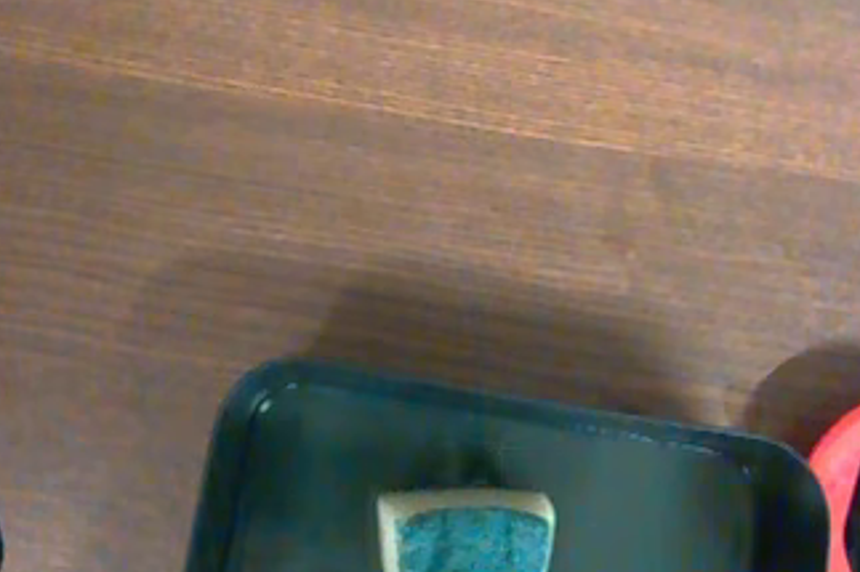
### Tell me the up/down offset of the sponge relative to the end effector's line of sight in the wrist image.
Down: 141 mm

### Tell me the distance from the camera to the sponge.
269 mm

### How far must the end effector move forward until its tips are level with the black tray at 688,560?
138 mm

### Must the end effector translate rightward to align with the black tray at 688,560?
Yep

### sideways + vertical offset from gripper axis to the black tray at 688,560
Right: 89 mm / down: 166 mm

